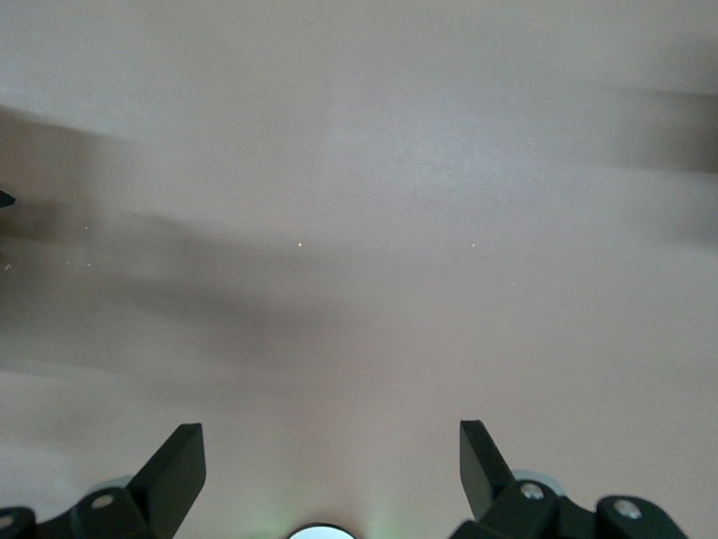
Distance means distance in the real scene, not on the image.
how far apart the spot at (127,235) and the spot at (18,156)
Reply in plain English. Around 7.3 inches.
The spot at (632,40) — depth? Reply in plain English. Roughly 21.8 inches.
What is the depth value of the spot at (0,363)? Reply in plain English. Looks like 26.5 inches.
